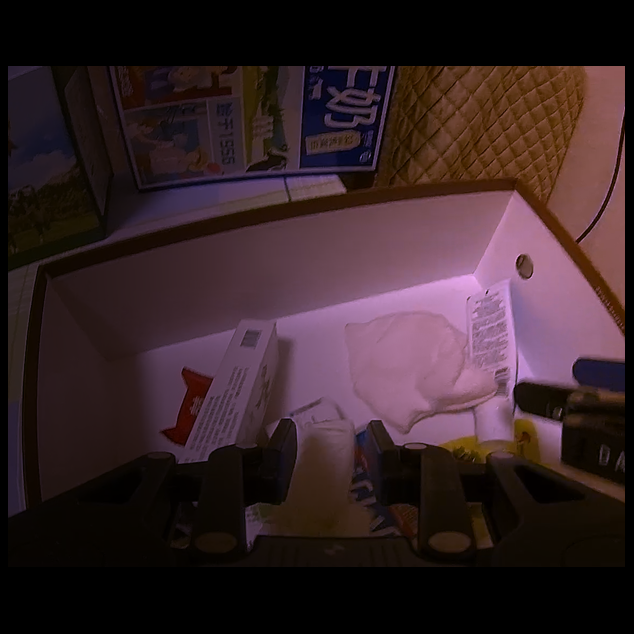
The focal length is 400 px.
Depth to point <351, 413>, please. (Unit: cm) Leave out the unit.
27.9
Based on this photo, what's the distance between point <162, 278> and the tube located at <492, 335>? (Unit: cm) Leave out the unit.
24.8
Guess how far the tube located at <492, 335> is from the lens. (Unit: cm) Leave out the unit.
29.7
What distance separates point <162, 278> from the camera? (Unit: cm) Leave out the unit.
24.0
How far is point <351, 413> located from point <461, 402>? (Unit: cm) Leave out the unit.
7.8
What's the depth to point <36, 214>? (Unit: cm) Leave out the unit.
30.5
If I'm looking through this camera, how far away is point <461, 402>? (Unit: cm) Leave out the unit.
25.5
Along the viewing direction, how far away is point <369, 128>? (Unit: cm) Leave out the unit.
39.1
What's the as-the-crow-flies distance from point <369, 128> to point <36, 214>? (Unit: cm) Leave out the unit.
34.8
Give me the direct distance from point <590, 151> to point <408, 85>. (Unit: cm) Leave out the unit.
39.6
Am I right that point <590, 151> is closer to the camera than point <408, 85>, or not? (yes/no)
No
